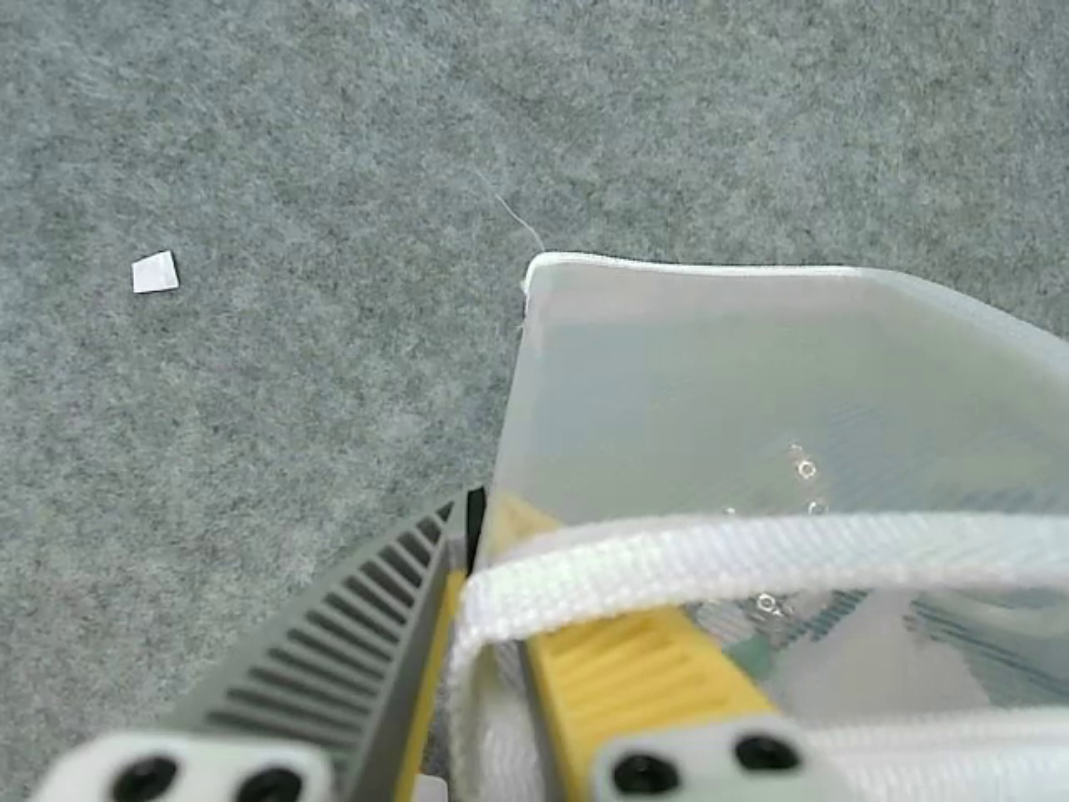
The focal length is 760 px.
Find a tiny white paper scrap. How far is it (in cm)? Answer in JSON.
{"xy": [156, 274], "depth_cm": 26.1}
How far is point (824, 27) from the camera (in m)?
0.28
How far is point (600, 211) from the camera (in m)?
0.28
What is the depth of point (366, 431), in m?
0.27
